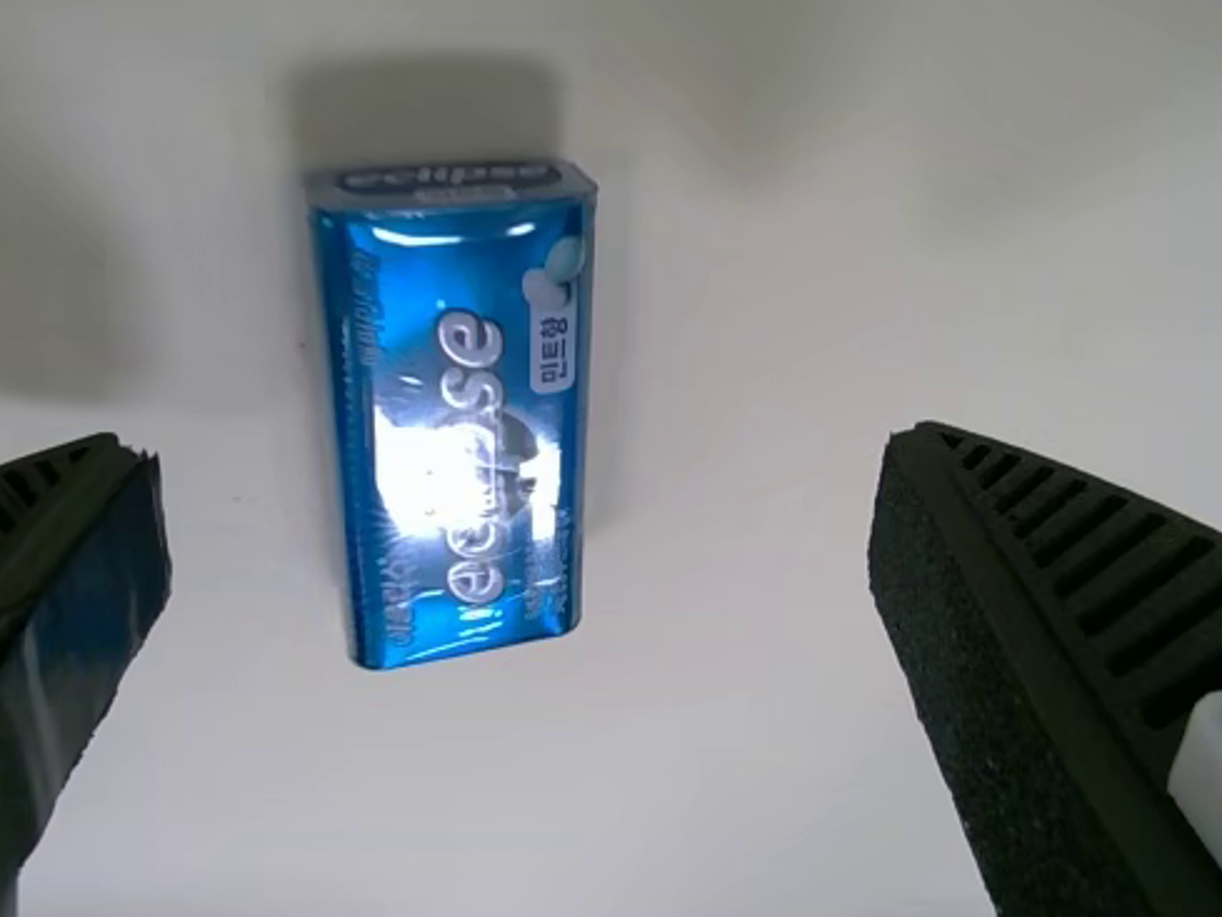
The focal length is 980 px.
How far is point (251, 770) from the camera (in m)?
0.179
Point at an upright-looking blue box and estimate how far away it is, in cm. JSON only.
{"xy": [453, 263], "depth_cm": 12.4}
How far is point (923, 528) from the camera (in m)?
0.100
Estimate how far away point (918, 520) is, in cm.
10.1
